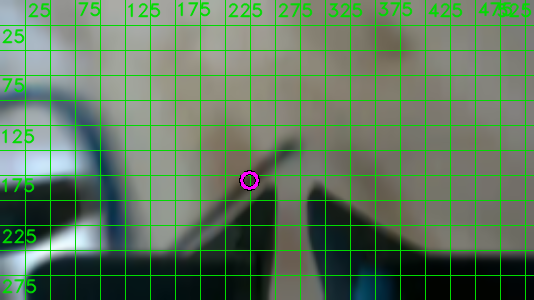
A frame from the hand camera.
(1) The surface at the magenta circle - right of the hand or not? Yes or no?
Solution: No.
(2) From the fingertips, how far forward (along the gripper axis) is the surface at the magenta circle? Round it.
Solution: Approximately 3cm.
